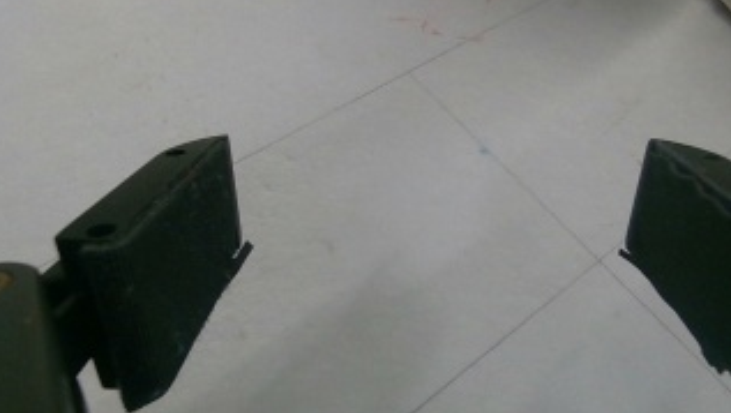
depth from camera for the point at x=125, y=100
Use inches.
7.0 inches
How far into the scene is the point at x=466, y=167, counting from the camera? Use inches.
6.3 inches
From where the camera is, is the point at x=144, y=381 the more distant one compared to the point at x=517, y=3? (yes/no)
no
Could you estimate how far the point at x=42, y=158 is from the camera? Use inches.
6.5 inches
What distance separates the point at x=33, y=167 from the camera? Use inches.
6.5 inches
